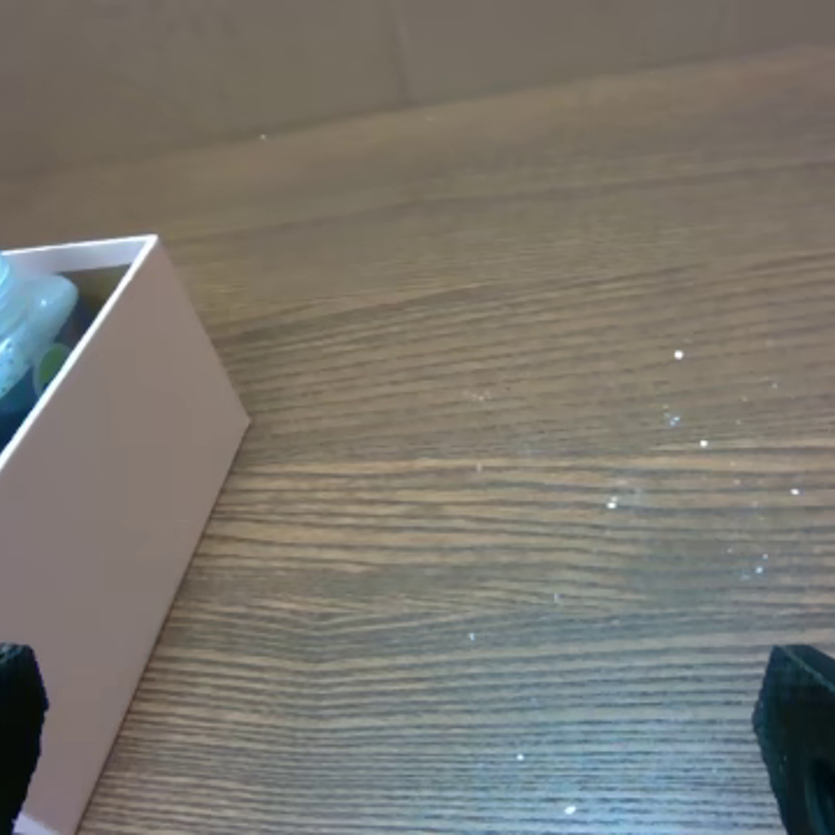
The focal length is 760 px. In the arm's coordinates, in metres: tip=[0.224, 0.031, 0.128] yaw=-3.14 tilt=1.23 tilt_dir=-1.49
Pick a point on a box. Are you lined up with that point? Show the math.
Box: pixel (54, 571)
Where the gripper would land if lowered vertically: below the image
Error right in the image: about -0.122 m
Error up in the image: about 0.085 m
Image right, in the arm's axes = (cos(yaw), sin(yaw)) = (cos(-3.14), sin(-3.14)) = (-1.000, -0.002)
Image up, in the arm's axes = (-sin(yaw), cos(yaw)) = (0.002, -1.000)
Move = error right * image right + error up * image up = -0.122 * (-1.000, -0.002) + 0.085 * (0.002, -1.000) = (0.122, -0.085) m
Goal = tip + move = (0.224, 0.031) + (0.122, -0.085) = (0.346, -0.054) m
Length of the move = sqrt(0.122^2 + (-0.085)^2) = 0.149 m
Lined up (within 0.02 m)? 0.149 >= 0.02, so no
